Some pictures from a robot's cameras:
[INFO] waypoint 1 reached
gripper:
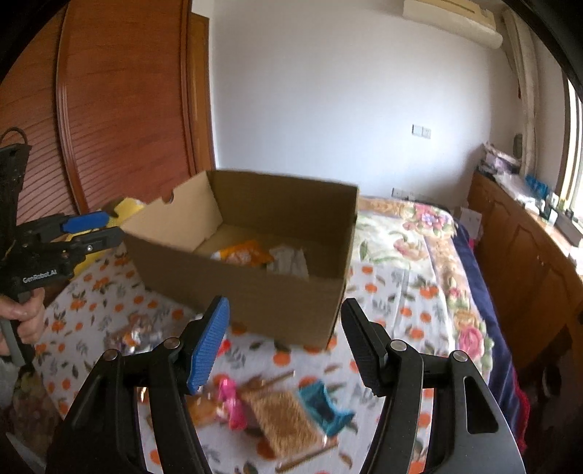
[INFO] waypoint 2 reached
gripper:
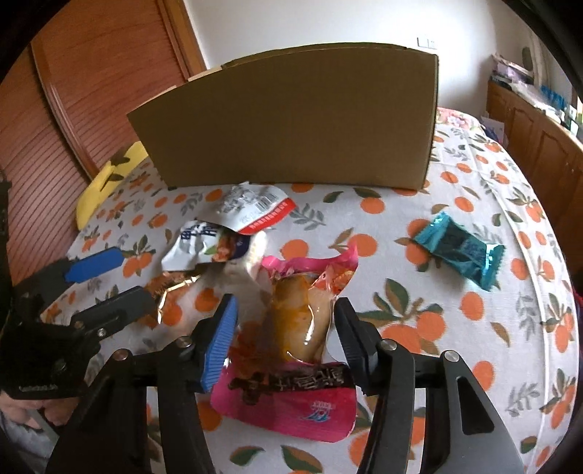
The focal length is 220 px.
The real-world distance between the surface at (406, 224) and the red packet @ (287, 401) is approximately 147 millimetres.
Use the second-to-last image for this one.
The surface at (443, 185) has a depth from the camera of 1603 millimetres.
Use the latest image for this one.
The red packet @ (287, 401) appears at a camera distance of 80 millimetres.
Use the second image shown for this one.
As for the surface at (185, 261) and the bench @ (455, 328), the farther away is the surface at (185, 261).
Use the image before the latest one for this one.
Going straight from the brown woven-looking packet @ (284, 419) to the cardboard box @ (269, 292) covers 130 millimetres.
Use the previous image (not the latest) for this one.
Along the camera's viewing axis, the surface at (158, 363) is 60 millimetres out.
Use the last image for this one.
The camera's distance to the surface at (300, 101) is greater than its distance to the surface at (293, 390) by 60 millimetres.
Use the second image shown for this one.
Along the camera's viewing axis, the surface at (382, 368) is 66 millimetres out.
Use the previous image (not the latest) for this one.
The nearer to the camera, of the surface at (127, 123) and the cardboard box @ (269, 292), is the cardboard box @ (269, 292).
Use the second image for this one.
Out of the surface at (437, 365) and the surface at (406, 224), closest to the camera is the surface at (437, 365).
